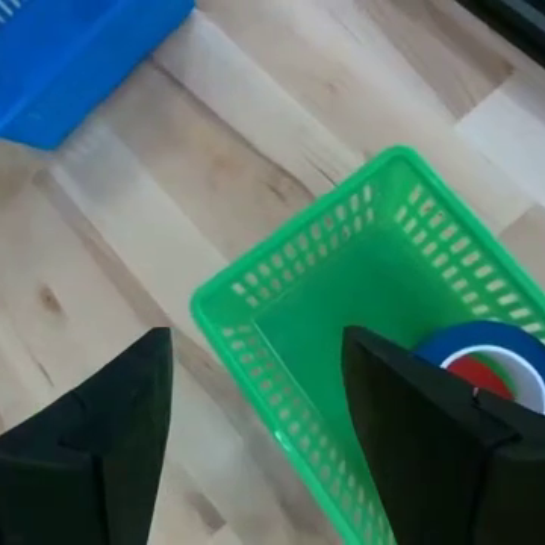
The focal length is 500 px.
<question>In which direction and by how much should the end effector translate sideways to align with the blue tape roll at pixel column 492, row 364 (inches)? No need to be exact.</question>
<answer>4 inches right</answer>
